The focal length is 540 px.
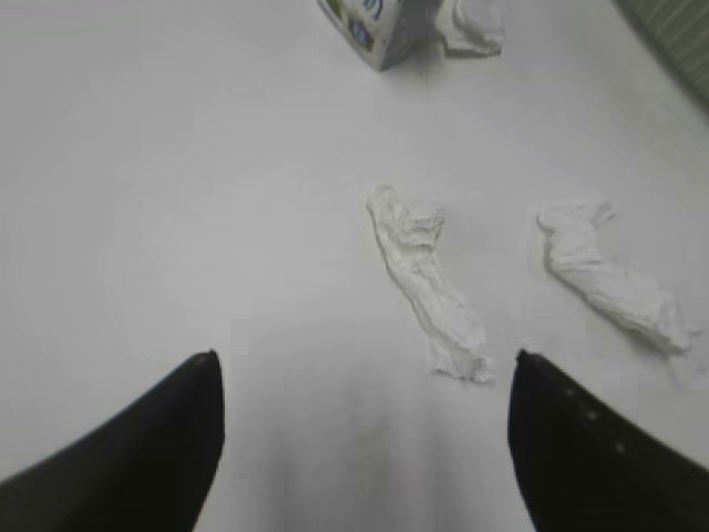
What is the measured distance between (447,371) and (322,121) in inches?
6.34

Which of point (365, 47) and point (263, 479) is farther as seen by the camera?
point (365, 47)

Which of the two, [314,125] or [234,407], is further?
[314,125]

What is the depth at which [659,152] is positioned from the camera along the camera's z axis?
0.35 metres

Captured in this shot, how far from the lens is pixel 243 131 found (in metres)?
0.32

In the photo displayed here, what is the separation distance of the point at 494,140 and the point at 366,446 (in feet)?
0.64

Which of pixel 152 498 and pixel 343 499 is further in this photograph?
pixel 343 499

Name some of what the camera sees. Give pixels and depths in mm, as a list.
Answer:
- carton [372, 24]: 305 mm
- small wad [471, 24]: 334 mm

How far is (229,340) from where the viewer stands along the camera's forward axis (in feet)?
0.93

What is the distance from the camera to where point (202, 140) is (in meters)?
0.31

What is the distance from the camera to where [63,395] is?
267mm

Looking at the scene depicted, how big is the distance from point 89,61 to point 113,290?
0.14 metres

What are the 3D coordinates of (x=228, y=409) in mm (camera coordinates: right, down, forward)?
(-65, 80, 275)

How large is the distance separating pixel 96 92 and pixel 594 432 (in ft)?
1.03

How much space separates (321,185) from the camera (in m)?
0.31

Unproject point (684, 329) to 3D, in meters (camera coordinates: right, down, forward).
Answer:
(0.177, 0.043, 0.297)

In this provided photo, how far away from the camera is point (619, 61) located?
1.195ft

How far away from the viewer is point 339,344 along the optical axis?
290 millimetres
